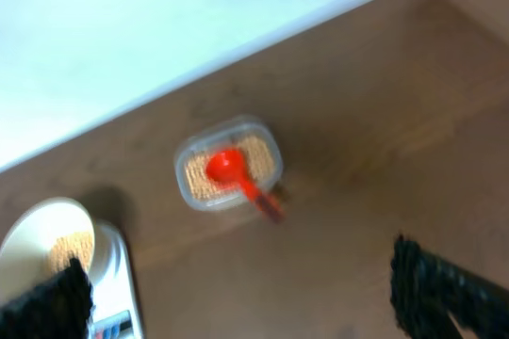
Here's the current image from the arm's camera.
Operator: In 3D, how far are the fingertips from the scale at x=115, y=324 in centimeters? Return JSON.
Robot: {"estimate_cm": 44.1}
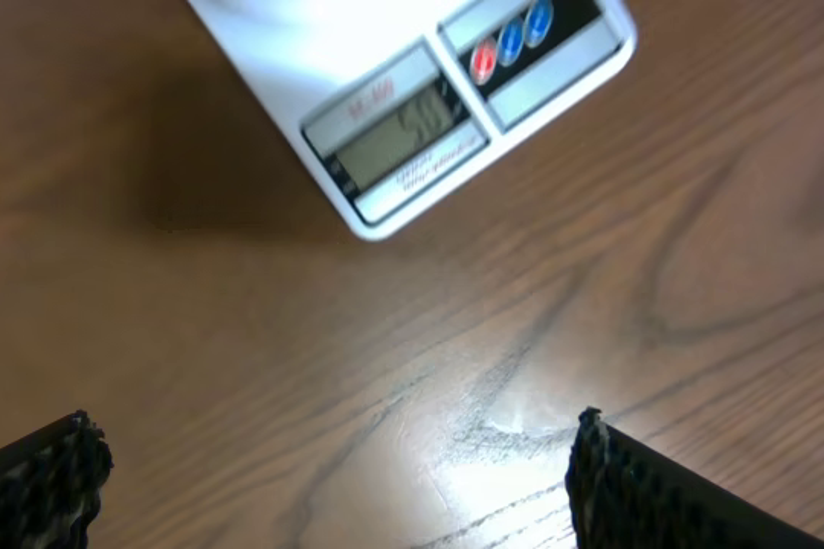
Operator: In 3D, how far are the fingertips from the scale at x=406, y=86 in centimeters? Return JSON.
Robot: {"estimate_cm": 17.1}
